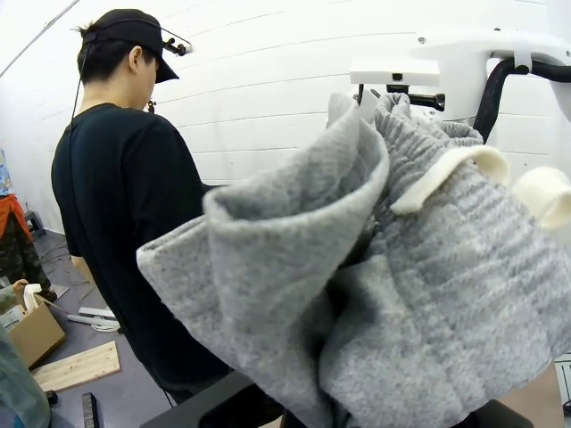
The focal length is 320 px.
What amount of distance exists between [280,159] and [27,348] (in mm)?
2318

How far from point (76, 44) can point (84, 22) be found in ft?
0.76

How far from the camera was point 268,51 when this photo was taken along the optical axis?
1626 millimetres

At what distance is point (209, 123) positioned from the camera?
1974 millimetres

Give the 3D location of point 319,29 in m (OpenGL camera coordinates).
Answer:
(0.182, 0.977, -1.470)

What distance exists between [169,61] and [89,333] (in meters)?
2.09

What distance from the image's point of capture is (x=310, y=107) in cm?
168.1

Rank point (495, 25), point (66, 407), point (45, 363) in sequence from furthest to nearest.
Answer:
1. point (45, 363)
2. point (66, 407)
3. point (495, 25)

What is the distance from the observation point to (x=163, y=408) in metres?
1.50

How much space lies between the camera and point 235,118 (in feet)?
6.18

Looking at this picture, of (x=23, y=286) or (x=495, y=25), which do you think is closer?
(x=495, y=25)

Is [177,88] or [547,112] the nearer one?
[547,112]

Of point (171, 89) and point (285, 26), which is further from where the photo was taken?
point (171, 89)

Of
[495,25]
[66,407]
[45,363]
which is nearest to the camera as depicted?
[495,25]

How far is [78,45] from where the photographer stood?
209.8 centimetres

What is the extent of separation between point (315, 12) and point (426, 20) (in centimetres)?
57.0

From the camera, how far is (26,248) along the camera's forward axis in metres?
2.36

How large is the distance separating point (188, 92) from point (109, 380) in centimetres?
195.2

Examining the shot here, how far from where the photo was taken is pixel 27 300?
194.3 cm

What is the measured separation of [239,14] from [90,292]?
8.382 ft

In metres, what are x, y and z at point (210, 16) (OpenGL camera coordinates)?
(-0.447, 1.210, -1.636)

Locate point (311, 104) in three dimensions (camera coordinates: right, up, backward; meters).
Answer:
(0.147, 0.616, -1.672)

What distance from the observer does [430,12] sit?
4.000 ft
